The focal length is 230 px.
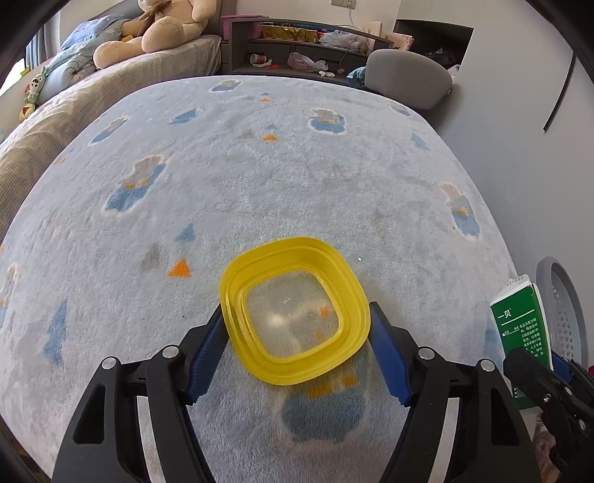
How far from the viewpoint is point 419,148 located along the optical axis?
0.896 feet

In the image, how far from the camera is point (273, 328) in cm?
12.2

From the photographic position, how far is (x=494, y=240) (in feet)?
0.637

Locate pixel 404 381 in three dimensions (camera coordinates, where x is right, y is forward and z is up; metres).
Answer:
(0.037, 0.065, -0.045)

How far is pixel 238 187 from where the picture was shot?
17.7 cm

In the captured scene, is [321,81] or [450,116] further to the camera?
[321,81]

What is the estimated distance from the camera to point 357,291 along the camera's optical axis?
11.8cm

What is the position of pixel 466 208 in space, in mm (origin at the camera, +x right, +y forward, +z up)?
(198, 214, 53)

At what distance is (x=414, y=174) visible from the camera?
228 mm

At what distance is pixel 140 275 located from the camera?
125 millimetres

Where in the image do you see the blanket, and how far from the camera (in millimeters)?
[260,178], 186 millimeters

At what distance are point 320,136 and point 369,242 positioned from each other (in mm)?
153

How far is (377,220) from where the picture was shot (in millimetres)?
178

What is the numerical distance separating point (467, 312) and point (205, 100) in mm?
426

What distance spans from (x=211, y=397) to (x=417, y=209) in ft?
0.723

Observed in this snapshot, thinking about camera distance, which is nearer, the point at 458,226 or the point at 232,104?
the point at 458,226

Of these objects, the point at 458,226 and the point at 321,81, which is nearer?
the point at 458,226

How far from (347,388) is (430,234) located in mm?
147

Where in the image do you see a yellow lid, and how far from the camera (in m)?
(295, 310), 0.129 m
